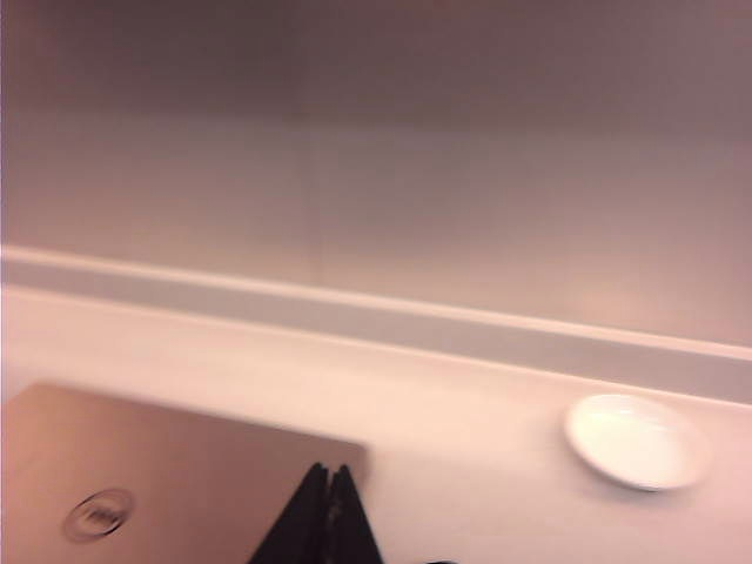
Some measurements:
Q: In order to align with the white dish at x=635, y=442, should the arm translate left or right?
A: Pretty sure it's right.
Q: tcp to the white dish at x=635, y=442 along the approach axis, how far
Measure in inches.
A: Approx. 9.9 in.
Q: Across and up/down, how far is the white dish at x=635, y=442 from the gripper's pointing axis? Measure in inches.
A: Shift 8.4 in right and 10.4 in down.
